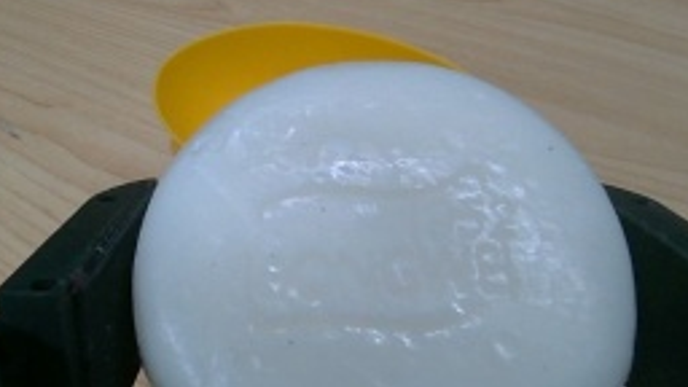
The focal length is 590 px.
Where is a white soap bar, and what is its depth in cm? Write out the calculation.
Location: (385, 283)
Endpoints: (135, 290), (632, 290)
Size in the image = 632 - 135 = 497 px
Real size ≈ 6.3 cm
Distance from the camera = focal length · real size / size in the image = 590 · 6.3 / 497 = 7.5 cm
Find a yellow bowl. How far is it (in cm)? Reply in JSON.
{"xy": [227, 63], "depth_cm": 21.7}
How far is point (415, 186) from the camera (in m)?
0.074
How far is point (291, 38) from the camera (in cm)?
21.4
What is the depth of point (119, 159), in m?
0.255
